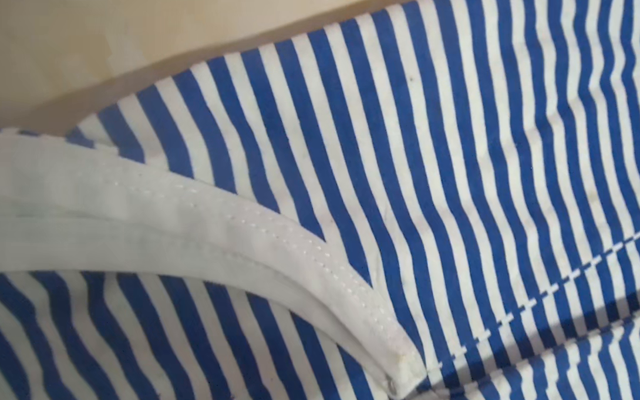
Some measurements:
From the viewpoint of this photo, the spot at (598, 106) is 13 centimetres away.
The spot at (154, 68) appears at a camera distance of 13 centimetres.
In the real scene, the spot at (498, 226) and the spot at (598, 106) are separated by 5 centimetres, point to point.
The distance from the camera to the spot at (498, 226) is 13 centimetres.
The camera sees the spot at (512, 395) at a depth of 12 centimetres.
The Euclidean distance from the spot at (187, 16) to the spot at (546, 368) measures 15 centimetres.
